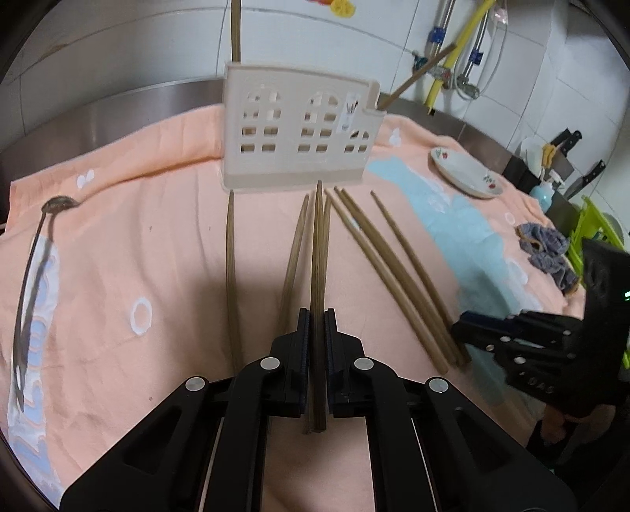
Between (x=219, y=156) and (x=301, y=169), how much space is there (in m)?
0.122

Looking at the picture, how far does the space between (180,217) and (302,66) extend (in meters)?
0.288

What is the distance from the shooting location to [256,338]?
0.500 ft

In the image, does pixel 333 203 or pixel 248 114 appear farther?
pixel 333 203

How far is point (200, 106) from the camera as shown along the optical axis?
247 millimetres

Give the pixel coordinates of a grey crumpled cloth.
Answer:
[547,252]

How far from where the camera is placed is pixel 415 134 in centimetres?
44.7

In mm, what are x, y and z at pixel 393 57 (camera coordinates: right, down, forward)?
(142, -371, 327)

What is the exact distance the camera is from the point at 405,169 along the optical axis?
40.7cm

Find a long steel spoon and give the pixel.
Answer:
(23,283)

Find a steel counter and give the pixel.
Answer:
(130,106)

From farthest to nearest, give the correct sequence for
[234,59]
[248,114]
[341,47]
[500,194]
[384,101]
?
1. [500,194]
2. [341,47]
3. [384,101]
4. [248,114]
5. [234,59]

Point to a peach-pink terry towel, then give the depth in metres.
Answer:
[157, 244], 0.182 metres

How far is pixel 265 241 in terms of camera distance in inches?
8.40

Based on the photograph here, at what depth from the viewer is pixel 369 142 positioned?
0.281 m

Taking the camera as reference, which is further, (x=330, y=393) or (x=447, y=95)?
(x=447, y=95)

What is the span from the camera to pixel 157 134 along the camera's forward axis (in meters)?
0.226

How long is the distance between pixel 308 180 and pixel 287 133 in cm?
6.9

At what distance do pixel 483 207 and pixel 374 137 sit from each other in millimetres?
277

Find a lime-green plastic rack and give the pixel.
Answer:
[591, 232]

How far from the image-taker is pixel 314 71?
0.584ft

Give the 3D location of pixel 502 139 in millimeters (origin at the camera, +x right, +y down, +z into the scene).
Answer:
(498, -310, 455)
